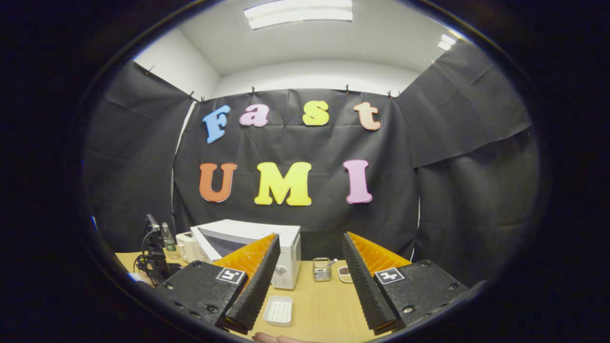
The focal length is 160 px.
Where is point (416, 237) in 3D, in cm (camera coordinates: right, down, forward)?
(79.5, 50.5, 81.0)

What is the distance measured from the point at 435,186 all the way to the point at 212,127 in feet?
5.481

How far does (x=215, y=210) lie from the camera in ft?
2.909

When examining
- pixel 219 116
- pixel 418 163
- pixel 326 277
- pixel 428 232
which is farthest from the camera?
pixel 219 116

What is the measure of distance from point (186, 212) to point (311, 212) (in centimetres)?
94.5

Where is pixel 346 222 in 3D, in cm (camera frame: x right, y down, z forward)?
(25.3, 33.5, 89.2)

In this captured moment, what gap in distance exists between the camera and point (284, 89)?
1076 mm

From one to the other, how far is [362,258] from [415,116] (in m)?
1.208

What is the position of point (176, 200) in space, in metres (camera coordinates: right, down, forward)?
(-1.012, 0.219, 0.853)

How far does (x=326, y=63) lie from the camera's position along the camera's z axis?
158.3cm

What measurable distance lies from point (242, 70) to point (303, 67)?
1.004 meters

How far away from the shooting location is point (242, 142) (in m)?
0.992

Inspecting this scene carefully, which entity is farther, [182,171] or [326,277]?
[182,171]

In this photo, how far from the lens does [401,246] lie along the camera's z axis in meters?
0.829

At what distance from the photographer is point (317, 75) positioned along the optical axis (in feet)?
5.030

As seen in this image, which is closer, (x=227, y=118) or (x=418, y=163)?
(x=418, y=163)

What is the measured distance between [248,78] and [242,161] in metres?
1.614

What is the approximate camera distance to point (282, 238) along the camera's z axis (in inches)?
19.74

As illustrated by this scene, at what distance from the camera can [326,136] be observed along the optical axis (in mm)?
1012

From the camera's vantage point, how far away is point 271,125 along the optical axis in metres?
1.020

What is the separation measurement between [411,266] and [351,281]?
606 millimetres

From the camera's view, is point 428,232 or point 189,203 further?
point 189,203

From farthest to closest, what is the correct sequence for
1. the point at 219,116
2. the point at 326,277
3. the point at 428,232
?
1. the point at 219,116
2. the point at 428,232
3. the point at 326,277
